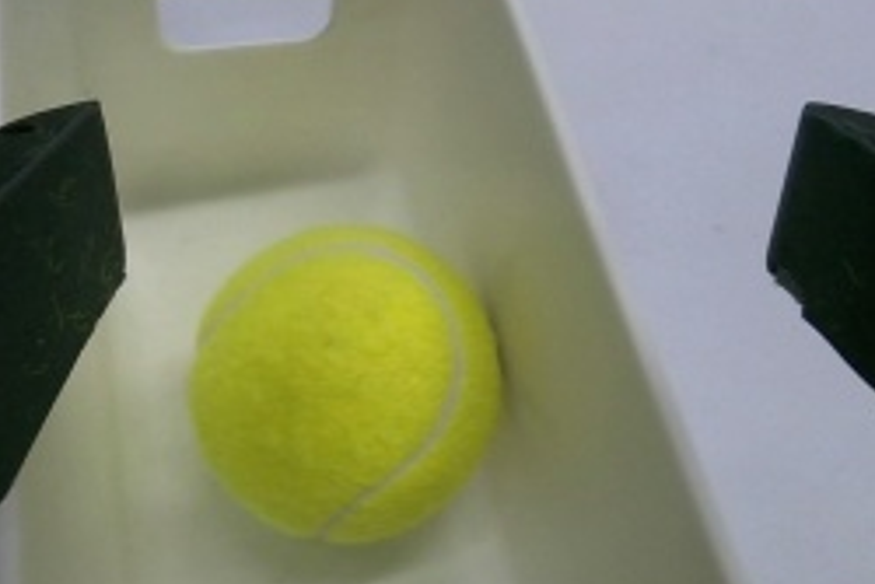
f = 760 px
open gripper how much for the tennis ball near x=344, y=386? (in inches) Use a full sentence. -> To grasp the tennis ball near x=344, y=386, the gripper must open about 2.4 inches.
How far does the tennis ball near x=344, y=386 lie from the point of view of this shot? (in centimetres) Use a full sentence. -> Measured from the camera, the tennis ball near x=344, y=386 is 13.9 centimetres away.
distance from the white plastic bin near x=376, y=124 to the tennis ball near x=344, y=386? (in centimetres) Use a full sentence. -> The white plastic bin near x=376, y=124 and the tennis ball near x=344, y=386 are 9.4 centimetres apart.
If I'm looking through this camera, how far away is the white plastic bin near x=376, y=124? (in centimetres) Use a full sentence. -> In this image, the depth of the white plastic bin near x=376, y=124 is roughly 21.4 centimetres.
